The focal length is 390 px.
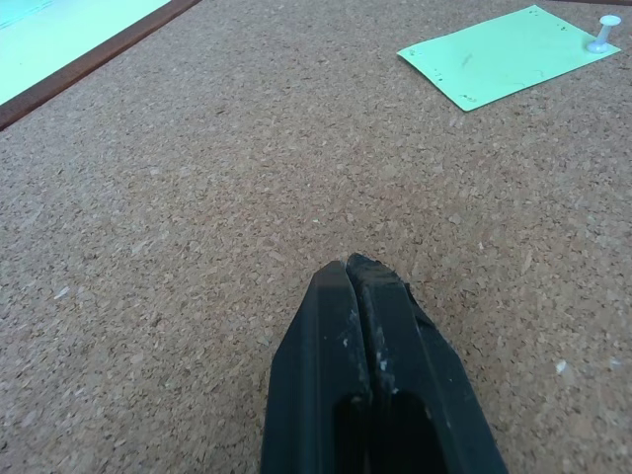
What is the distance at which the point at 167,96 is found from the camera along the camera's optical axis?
0.178 m

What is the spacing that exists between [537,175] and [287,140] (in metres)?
0.086

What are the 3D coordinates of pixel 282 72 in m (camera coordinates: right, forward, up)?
(-0.015, 0.177, 0.078)

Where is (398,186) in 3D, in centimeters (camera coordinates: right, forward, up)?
(2.7, 12.4, 1.8)

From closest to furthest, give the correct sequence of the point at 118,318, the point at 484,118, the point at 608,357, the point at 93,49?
the point at 608,357
the point at 118,318
the point at 484,118
the point at 93,49

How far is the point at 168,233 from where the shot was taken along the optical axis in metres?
0.125

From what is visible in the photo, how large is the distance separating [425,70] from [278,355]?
0.459 feet

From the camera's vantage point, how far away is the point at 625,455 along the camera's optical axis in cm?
7.4

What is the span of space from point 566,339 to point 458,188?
0.053m

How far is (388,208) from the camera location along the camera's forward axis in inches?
4.70

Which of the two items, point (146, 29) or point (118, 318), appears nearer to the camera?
point (118, 318)

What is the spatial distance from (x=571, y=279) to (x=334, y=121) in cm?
9.6

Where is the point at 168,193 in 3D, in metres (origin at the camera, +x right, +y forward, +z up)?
(-0.052, 0.137, 0.017)

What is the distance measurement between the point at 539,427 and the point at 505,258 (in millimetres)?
42

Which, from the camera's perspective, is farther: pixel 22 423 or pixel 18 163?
pixel 18 163

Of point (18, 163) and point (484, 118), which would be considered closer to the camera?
point (484, 118)

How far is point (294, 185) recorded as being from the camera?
0.131m

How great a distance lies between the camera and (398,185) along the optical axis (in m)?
0.125

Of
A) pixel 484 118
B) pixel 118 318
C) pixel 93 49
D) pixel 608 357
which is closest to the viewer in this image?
pixel 608 357

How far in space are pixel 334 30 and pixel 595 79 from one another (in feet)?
0.395

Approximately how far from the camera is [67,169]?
0.154 meters

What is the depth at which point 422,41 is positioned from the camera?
0.581 feet

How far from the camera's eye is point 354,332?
6.7 cm
